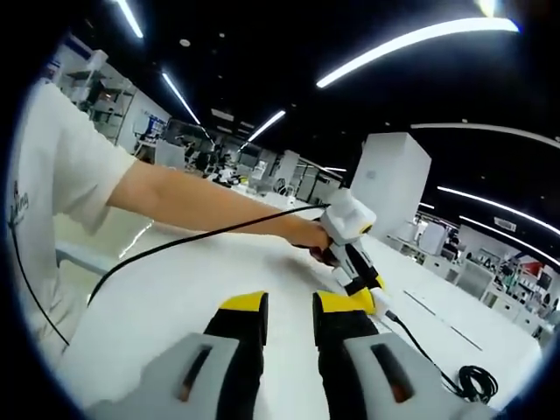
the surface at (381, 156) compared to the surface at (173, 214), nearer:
surface at (173, 214)
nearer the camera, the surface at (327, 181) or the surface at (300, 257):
surface at (300, 257)
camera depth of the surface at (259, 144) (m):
5.57
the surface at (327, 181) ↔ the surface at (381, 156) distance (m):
2.23
